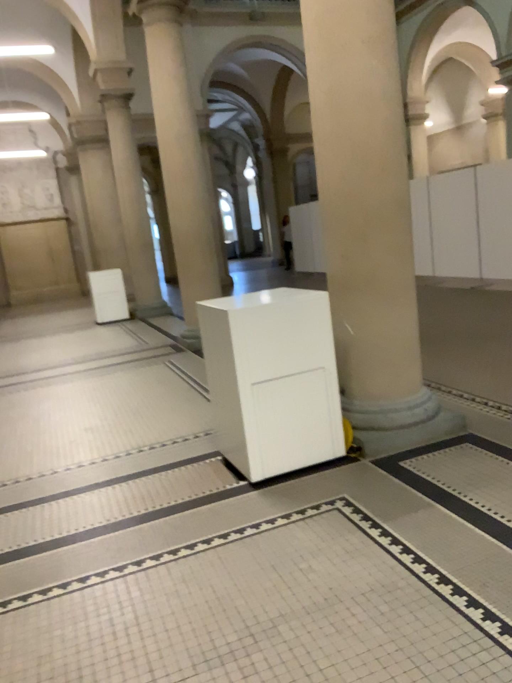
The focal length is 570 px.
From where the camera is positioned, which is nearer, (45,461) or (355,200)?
(355,200)

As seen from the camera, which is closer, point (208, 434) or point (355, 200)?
point (355, 200)

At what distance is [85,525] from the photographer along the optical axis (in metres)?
2.95

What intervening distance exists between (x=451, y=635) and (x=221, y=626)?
0.78 metres

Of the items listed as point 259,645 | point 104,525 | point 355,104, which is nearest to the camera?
point 259,645

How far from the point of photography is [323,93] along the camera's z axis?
3.20 metres

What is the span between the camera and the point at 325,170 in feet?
10.8

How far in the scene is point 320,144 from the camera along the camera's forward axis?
327cm

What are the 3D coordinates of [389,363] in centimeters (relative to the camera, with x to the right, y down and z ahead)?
(79, 14, 344)

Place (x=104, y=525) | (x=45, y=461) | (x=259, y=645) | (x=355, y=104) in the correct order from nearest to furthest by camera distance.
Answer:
(x=259, y=645) → (x=104, y=525) → (x=355, y=104) → (x=45, y=461)

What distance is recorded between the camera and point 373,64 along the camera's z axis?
3123 mm

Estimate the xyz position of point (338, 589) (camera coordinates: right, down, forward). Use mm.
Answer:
(309, 947, 2176)

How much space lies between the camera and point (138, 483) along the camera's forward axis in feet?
11.1

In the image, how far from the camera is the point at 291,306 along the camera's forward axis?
3137mm

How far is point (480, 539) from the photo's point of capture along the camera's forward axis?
240 cm

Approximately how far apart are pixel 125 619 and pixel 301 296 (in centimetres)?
181

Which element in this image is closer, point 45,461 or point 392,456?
point 392,456

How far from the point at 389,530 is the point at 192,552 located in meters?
0.88

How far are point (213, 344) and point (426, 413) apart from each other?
1.38 metres

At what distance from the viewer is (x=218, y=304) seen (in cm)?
311

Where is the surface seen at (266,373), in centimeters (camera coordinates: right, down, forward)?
(5, 18, 312)

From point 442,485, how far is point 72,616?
70.8 inches

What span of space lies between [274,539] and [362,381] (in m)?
1.25
